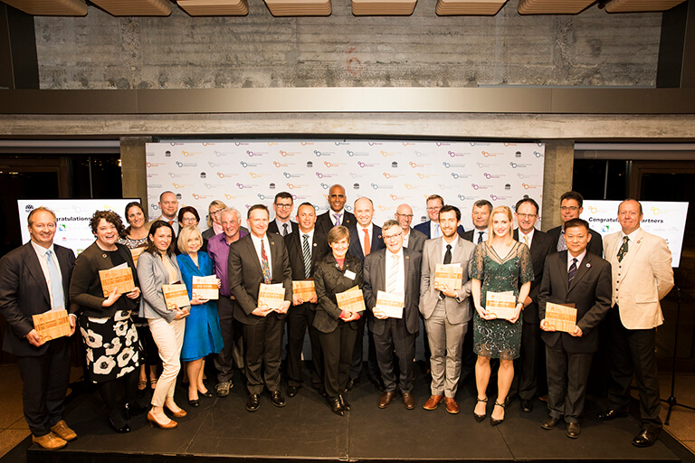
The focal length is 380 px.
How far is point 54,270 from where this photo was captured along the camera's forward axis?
3016mm

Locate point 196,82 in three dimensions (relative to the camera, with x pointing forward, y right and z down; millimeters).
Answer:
(5004, -1991, -1967)

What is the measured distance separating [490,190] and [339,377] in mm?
2978

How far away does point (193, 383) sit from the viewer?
354 centimetres

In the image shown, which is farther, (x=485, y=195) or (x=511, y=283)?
(x=485, y=195)

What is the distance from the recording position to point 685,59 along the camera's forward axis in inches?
172

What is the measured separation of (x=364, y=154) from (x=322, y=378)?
2.71m

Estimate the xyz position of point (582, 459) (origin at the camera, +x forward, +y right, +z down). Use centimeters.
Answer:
(290, 180, 175)

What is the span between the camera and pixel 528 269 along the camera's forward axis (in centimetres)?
313

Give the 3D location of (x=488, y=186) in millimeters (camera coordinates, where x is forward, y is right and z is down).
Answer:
(4836, 1797, -572)

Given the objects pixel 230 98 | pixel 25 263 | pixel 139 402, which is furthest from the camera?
pixel 230 98

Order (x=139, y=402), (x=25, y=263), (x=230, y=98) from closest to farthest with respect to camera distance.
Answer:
(x=25, y=263) → (x=139, y=402) → (x=230, y=98)

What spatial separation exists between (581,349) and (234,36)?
5.21 m

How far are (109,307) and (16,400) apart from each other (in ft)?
7.37

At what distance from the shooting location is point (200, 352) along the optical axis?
11.2ft

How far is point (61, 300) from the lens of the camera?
9.97ft

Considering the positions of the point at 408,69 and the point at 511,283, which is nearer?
the point at 511,283

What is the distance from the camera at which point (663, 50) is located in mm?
4711

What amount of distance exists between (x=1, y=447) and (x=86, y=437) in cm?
84

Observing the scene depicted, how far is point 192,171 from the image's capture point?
4883mm

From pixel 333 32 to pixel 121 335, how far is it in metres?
4.22

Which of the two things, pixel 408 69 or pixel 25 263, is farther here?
pixel 408 69

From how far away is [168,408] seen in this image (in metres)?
3.41
